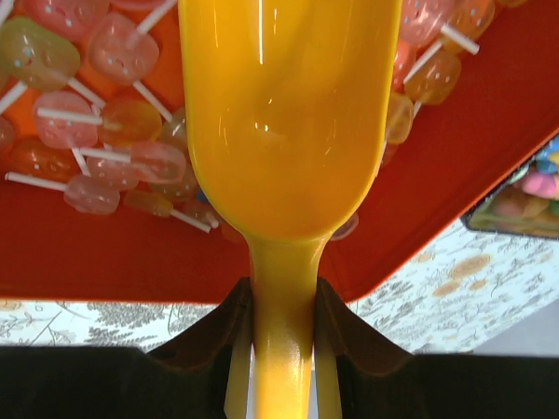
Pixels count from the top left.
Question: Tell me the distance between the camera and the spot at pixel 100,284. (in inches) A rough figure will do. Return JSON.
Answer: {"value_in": 5}

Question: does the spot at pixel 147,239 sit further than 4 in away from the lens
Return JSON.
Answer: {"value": true}

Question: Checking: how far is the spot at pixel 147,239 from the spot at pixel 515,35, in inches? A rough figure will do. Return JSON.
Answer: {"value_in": 6}

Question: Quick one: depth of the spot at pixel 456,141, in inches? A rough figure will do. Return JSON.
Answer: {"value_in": 5}

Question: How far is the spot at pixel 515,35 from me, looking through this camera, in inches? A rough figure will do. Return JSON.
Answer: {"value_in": 5}

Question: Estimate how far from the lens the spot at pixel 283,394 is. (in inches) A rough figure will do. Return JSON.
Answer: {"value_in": 5}

